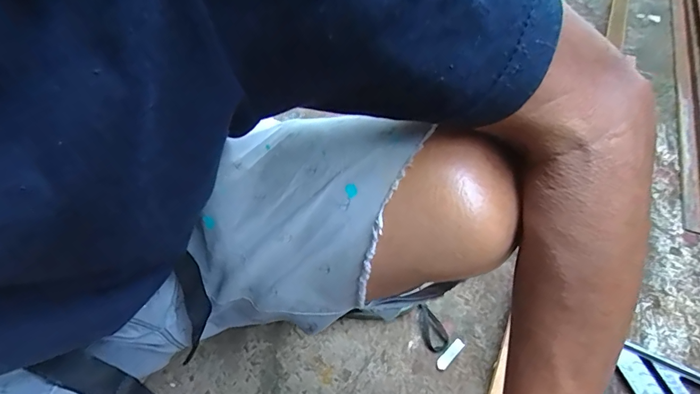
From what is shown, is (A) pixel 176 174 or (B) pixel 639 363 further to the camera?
(B) pixel 639 363

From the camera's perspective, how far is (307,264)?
0.268 metres

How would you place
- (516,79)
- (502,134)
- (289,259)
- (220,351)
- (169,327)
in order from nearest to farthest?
(516,79) < (502,134) < (289,259) < (169,327) < (220,351)

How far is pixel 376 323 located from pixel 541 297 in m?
0.367

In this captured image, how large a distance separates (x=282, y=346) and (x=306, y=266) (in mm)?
329

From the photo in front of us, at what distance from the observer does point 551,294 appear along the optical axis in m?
0.213

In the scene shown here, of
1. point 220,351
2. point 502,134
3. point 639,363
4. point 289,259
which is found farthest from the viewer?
point 220,351

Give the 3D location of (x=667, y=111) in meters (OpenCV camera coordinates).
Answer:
(0.682, -0.185, 0.895)

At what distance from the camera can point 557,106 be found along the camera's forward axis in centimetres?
19.0

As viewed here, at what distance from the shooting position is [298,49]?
0.182 m

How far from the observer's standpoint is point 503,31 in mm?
172

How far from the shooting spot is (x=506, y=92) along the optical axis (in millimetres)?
185

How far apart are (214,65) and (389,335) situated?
0.457 m

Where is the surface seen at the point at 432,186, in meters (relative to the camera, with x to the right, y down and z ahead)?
(0.043, -0.005, 0.214)

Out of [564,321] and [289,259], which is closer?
[564,321]

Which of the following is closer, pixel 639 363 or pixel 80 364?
pixel 80 364

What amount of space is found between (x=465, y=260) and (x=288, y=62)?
0.132 metres

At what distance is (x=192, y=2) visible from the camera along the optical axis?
0.147 m

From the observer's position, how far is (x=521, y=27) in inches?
6.88

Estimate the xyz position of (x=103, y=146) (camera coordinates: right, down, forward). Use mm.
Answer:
(-93, -19, 158)

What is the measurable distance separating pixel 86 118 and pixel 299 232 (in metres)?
0.138

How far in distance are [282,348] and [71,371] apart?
30.1 cm

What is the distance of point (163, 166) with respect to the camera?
0.627 ft
